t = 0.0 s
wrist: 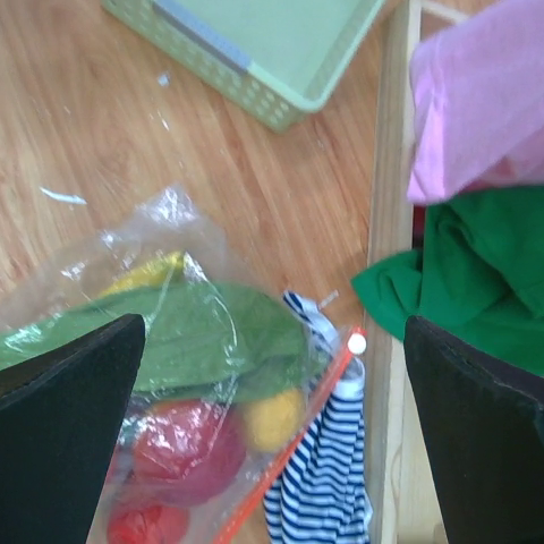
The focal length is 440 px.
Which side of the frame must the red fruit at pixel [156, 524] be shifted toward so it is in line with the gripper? right
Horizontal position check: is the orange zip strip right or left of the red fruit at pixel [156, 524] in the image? right
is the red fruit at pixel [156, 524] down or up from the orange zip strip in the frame down
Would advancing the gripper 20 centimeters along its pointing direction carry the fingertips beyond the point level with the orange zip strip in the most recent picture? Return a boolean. true
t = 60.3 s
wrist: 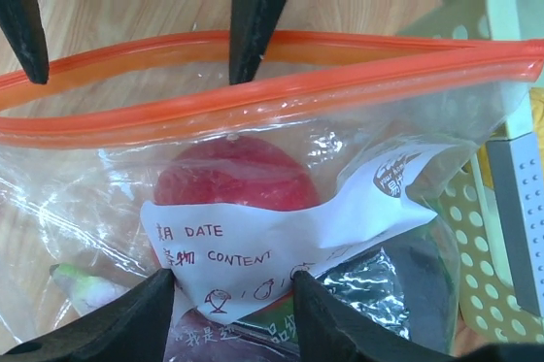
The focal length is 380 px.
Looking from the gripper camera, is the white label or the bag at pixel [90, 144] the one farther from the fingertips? the bag
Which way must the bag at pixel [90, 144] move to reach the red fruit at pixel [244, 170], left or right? right
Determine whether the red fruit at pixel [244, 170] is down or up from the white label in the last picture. up
